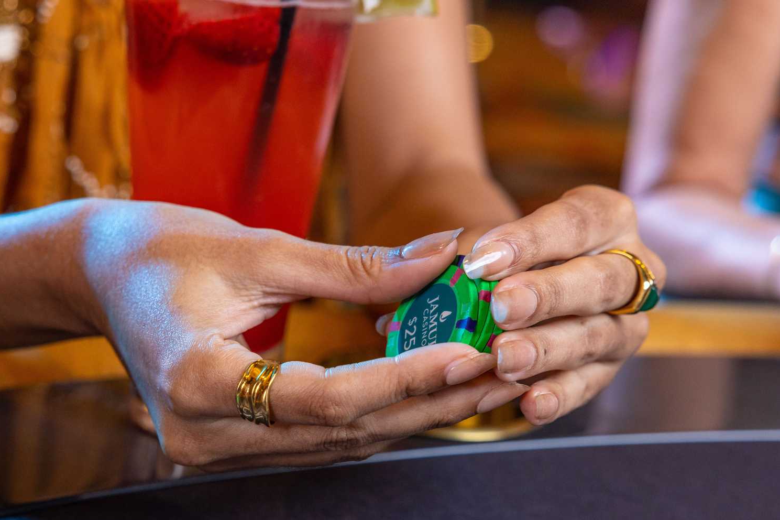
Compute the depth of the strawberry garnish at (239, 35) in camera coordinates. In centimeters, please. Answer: Seen from the camera, the strawberry garnish at (239, 35) lies at a depth of 55.8 centimeters.
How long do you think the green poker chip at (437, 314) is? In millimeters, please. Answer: Measured end to end, the green poker chip at (437, 314) is approximately 36 millimeters.
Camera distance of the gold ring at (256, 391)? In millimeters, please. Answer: The distance from the camera to the gold ring at (256, 391) is 480 millimeters.
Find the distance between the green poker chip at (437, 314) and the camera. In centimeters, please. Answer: The green poker chip at (437, 314) lies at roughly 50.5 centimeters from the camera.
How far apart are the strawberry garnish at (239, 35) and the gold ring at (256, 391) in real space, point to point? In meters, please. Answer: The Euclidean distance from the strawberry garnish at (239, 35) to the gold ring at (256, 391) measures 0.148 meters.
